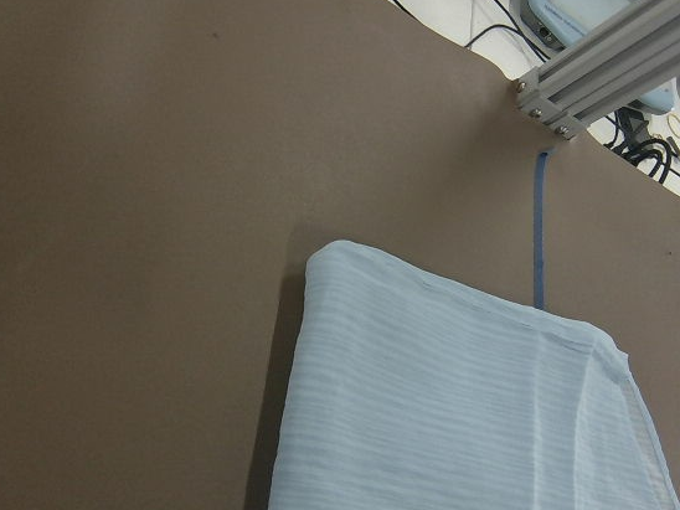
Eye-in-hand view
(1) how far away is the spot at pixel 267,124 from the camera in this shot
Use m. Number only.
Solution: 0.343
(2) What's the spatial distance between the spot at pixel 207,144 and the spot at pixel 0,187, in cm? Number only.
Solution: 10.4
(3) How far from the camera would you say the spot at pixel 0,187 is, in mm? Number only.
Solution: 254
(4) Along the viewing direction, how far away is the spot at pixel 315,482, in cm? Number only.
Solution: 28.6
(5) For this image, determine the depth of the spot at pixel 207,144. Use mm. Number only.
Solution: 317
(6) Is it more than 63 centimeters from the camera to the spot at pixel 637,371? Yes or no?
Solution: no
